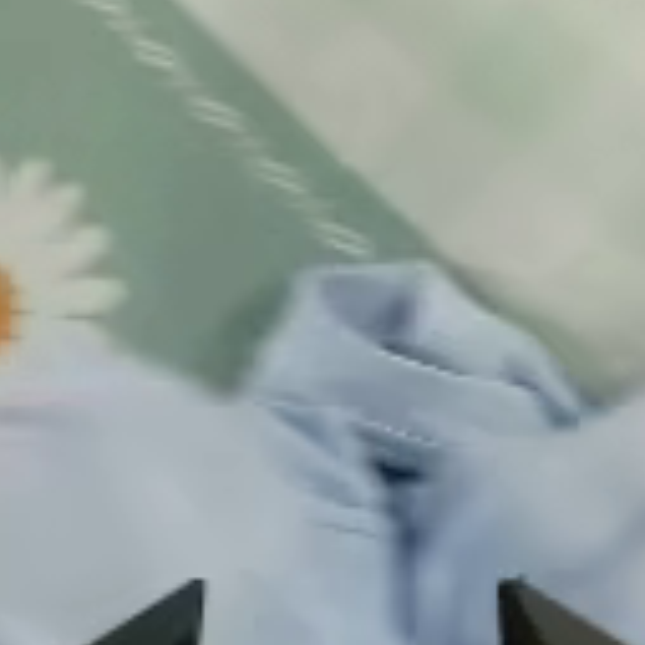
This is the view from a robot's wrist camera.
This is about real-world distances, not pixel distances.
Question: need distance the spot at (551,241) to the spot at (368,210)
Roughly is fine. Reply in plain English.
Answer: I get 6 centimeters.

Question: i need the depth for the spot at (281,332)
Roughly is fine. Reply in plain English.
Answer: The camera is 39 centimeters from the spot at (281,332).

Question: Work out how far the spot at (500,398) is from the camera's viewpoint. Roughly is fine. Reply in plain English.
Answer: 36 centimeters.

